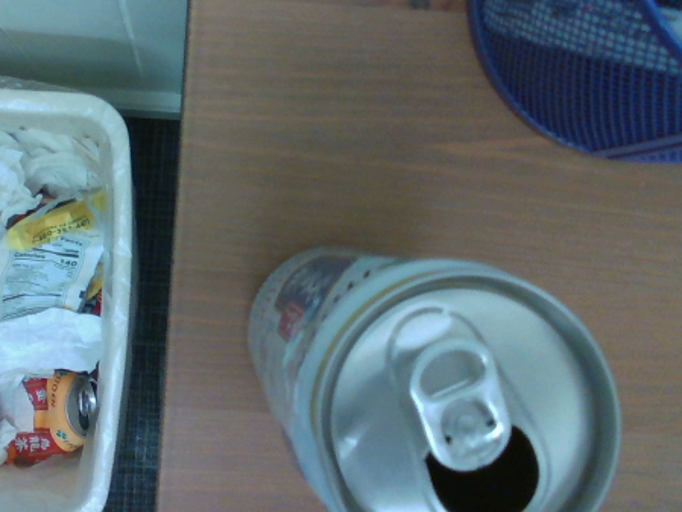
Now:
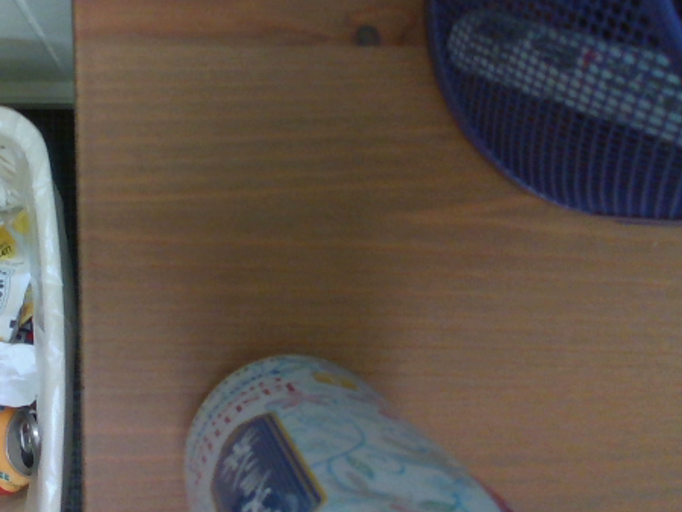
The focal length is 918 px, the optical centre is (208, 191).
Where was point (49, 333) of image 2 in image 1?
[116, 299]
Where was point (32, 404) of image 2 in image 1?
[93, 371]
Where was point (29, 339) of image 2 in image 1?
[95, 310]
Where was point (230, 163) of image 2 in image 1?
[304, 93]
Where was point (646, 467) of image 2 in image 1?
[626, 366]
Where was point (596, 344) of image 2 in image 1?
[589, 262]
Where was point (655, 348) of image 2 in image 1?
[638, 270]
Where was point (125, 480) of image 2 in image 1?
[203, 333]
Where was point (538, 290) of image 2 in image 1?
[544, 215]
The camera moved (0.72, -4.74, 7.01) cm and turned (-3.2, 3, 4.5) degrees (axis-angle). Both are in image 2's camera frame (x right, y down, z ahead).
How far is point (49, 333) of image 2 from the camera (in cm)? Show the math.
Match in image 1: (116, 299)
Lens distortion: small
With the camera's turn undone = (116, 299) rotated by (3.2, -3, -4.5) degrees = (75, 257)
Shift in y = 257 - 333 = -76 px
Pixels from centre = 257 - 191 = 66 px
Depth = (focal length × move down - pixels from centre × move ahead) / shift = (918 × (-4.74) - 66 × 7.01) / (-76) = (-4351.32 - 462.66) / (-76) = -4813.98 / (-76) = 63.3 cm
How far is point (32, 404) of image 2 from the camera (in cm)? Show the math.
Match in image 1: (93, 371)
Lens distortion: small
With the camera's turn undone = (93, 371) rotated by (3.2, -3, -4.5) degrees = (58, 330)
Shift in y = 330 - 404 = -74 px
Pixels from centre = 330 - 191 = 139 px
Depth = (focal length × move down - pixels from centre × move ahead) / shift = (918 × (-4.74) - 139 × 7.01) / (-74) = (-4351.32 - 974.39) / (-74) = -5325.71 / (-74) = 72.0 cm
